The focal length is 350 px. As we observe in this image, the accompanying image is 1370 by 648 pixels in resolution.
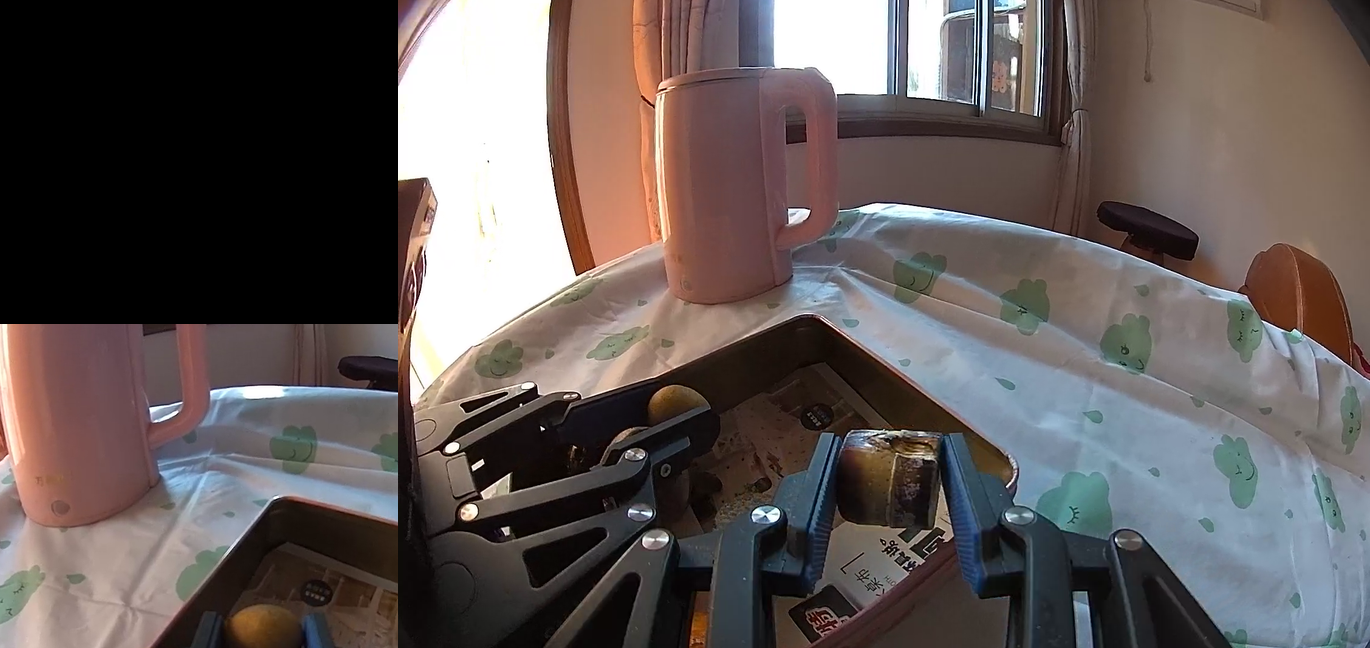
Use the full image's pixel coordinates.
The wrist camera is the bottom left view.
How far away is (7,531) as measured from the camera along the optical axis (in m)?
0.283

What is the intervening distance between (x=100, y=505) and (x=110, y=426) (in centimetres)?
6.3

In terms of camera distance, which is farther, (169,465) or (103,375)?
(169,465)

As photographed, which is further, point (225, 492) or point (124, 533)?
point (225, 492)

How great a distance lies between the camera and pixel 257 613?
104 mm

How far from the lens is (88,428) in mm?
259

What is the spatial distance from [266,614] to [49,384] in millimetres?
225

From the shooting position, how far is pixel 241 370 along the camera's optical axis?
1.725m

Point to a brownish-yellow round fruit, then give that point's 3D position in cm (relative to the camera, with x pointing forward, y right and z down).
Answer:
(264, 639), at (9.7, 1.9, 4.7)

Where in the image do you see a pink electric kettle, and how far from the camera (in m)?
[86,393], 0.249 m

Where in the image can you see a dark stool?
[385, 373]

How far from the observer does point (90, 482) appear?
0.270 metres

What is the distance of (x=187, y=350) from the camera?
268 millimetres

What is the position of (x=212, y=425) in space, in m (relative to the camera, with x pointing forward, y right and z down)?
(0.345, 0.012, -0.061)

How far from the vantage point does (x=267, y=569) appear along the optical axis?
19.6 centimetres

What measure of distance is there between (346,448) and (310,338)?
2.022 m

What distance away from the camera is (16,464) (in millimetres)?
269

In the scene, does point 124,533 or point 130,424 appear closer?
point 124,533

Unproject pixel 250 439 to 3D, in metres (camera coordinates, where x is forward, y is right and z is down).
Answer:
(0.325, 0.048, -0.045)

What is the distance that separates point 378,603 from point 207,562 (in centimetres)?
10.9

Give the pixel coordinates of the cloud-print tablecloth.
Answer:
(19,602)

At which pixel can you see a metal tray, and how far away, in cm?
(329, 520), 18.1 cm
